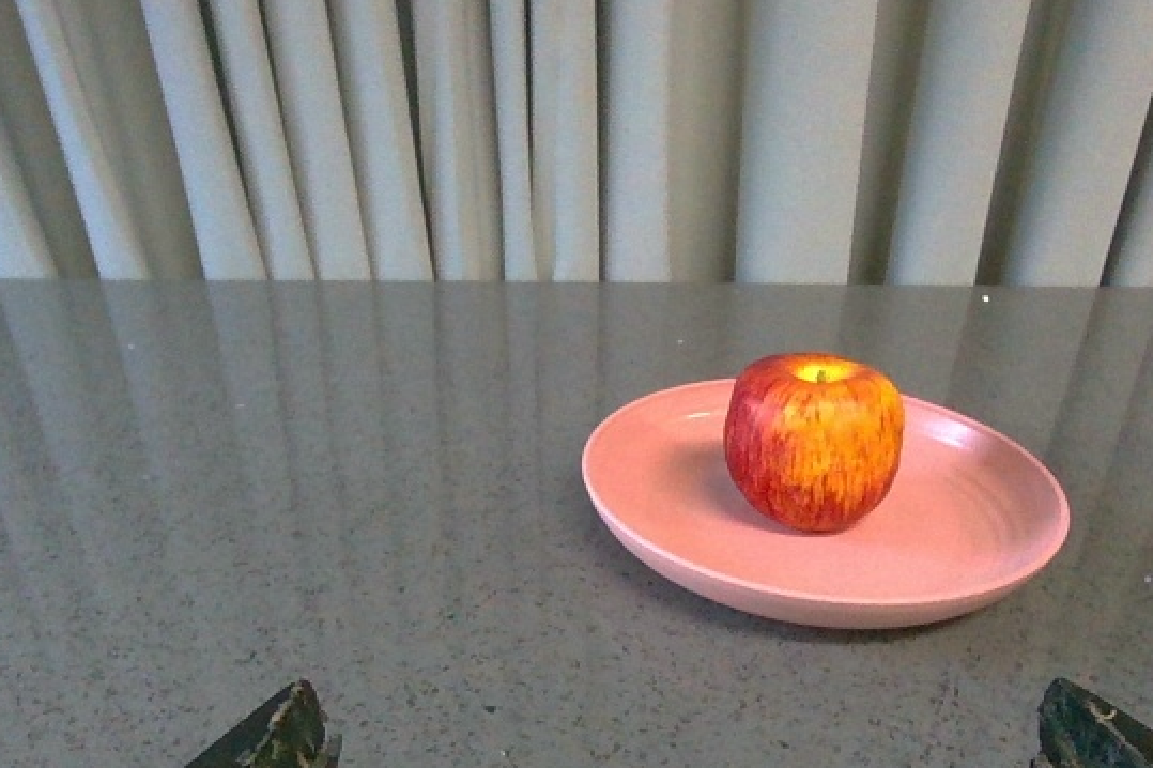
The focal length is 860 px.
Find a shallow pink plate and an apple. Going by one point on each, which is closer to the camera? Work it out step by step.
Shallow pink plate: pixel (972, 520), depth: about 35.5 cm
Apple: pixel (816, 420), depth: about 31.8 cm
Depths: 31.8 < 35.5
Closer to the camera: apple
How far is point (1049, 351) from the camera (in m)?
0.57
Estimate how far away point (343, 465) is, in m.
0.42
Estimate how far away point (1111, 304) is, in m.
0.67
